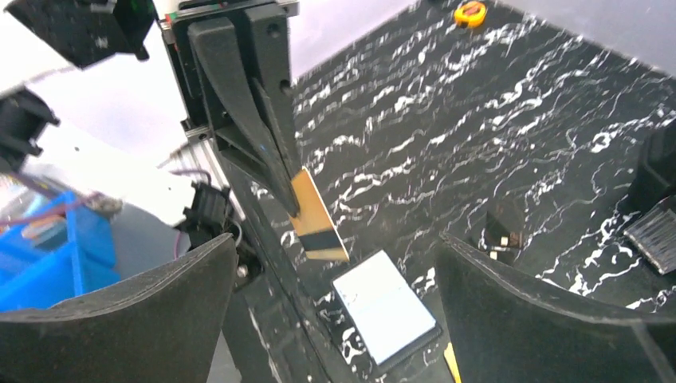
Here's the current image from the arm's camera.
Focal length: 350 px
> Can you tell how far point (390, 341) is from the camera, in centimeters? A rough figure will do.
Around 47 cm.
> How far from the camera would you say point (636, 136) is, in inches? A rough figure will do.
Around 21 in.
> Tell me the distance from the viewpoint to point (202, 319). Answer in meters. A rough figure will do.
Around 0.11 m.
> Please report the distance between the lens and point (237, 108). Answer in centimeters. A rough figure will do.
Around 20 cm.
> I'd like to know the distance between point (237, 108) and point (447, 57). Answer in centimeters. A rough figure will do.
Around 66 cm.
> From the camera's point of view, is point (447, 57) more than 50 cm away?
Yes.
